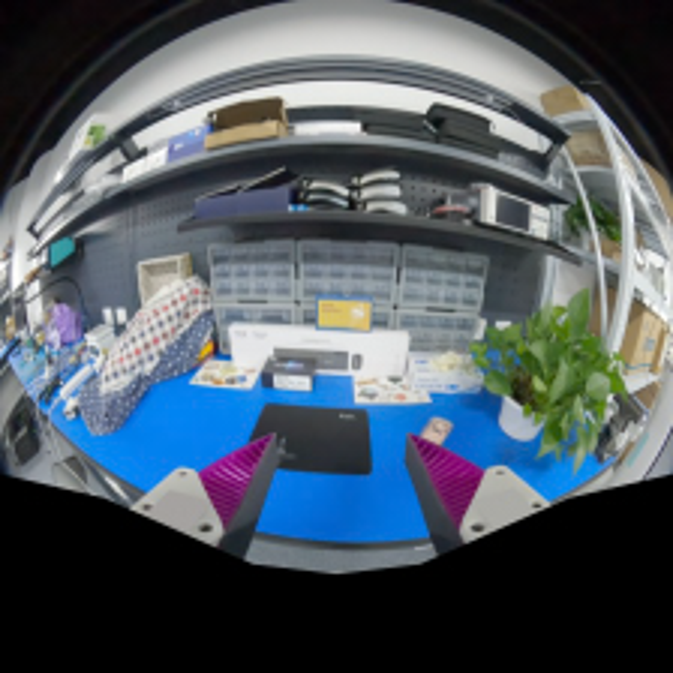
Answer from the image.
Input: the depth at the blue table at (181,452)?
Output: 462 mm.
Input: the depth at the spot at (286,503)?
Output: 386 mm.
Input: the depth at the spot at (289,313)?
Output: 796 mm.
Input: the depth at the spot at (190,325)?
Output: 767 mm.
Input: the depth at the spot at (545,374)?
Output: 400 mm.
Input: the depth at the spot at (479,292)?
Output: 736 mm.
